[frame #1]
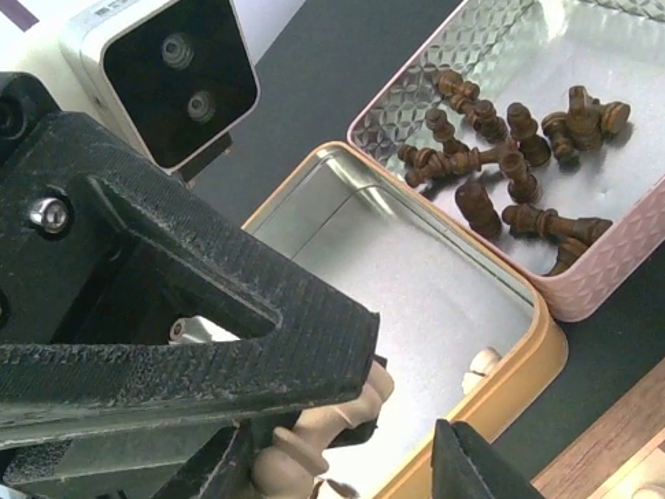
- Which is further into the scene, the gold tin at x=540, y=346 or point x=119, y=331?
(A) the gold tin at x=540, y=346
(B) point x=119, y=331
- (A)
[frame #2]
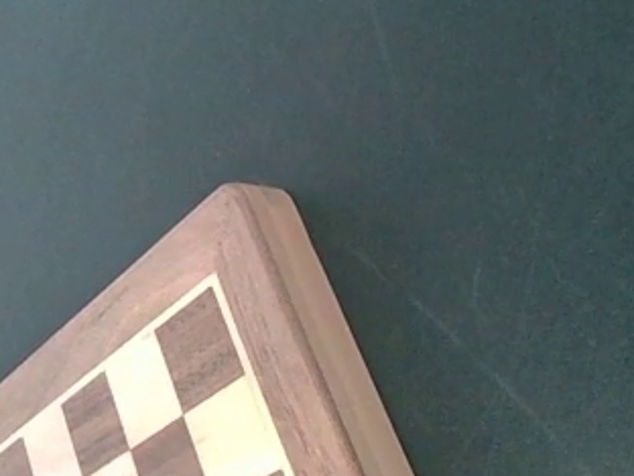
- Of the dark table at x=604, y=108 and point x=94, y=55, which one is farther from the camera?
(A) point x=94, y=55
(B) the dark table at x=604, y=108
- (A)
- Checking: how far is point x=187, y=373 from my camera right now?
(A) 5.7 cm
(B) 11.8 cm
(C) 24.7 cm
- (C)
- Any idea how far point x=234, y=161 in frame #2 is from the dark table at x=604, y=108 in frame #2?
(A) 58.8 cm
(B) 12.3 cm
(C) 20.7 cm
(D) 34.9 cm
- (B)
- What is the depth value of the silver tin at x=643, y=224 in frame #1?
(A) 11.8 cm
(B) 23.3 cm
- (B)
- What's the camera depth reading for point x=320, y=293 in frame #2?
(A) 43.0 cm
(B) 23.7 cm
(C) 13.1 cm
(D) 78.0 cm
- (B)
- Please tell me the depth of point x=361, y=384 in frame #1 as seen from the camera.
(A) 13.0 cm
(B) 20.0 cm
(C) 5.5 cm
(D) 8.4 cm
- (D)
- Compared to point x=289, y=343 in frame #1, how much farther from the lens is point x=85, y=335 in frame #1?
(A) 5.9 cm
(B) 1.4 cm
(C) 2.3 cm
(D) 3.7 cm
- (D)
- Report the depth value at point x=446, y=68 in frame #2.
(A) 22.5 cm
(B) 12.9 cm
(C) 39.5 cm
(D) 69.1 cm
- (A)
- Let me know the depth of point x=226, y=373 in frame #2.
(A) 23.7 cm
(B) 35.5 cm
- (A)
